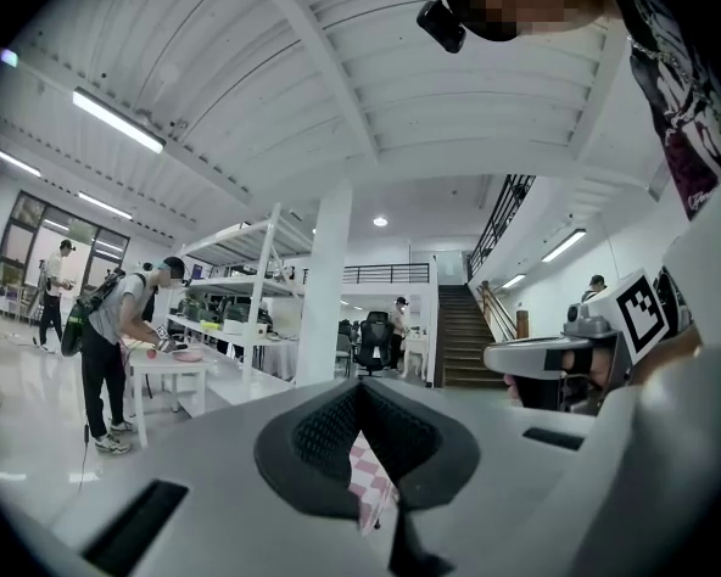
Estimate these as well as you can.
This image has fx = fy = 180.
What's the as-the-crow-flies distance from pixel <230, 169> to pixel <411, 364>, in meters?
approx. 4.44 m
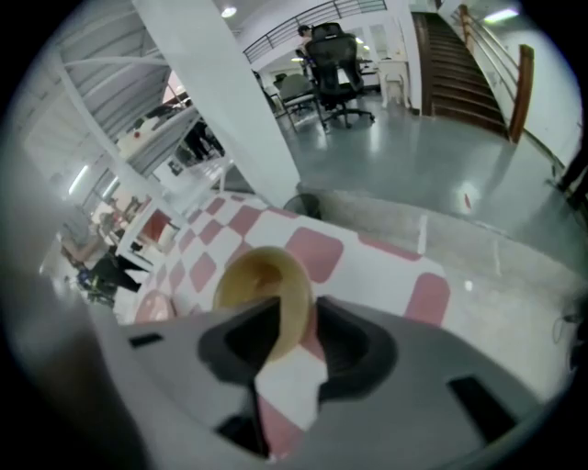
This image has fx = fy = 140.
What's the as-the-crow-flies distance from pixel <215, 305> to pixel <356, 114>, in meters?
approx. 2.47 m
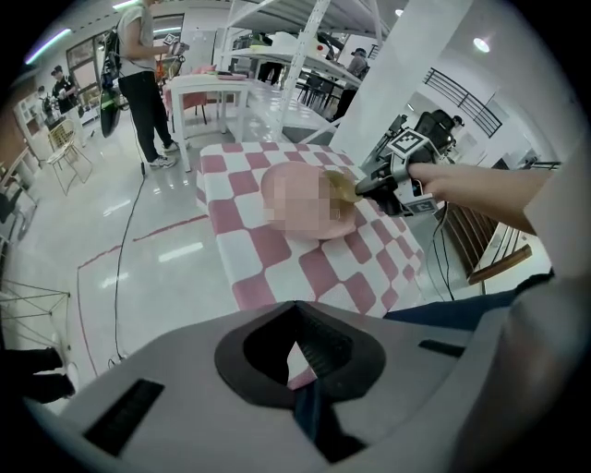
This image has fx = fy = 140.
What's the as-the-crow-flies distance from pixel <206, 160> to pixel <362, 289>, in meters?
approx. 0.51 m
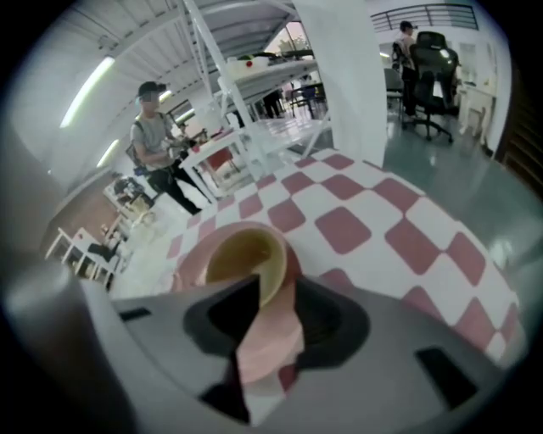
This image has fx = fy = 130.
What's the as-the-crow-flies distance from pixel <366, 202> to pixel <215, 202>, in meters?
approx. 1.30 m
